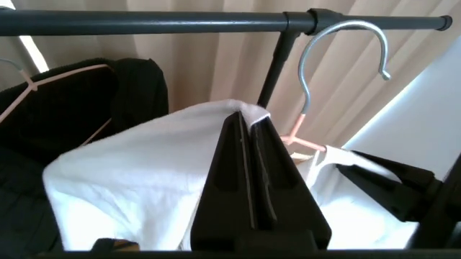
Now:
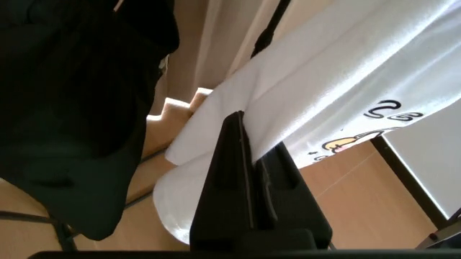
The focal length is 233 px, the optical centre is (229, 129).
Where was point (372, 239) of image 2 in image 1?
out of view
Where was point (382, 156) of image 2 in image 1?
out of view
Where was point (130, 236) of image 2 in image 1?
out of view
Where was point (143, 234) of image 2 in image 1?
out of view
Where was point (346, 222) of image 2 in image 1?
out of view
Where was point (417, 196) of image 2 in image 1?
out of view
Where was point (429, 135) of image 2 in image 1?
out of view
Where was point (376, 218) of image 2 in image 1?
out of view
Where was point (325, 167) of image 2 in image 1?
out of view
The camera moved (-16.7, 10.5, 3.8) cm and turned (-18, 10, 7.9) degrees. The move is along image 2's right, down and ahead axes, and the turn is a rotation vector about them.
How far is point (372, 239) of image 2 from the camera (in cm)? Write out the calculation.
Same point in image 1: out of view, so can't triangulate
Depth ≈ 126.9 cm
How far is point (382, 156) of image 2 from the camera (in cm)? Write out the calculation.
Same point in image 1: out of view, so can't triangulate
Depth ≈ 151.4 cm
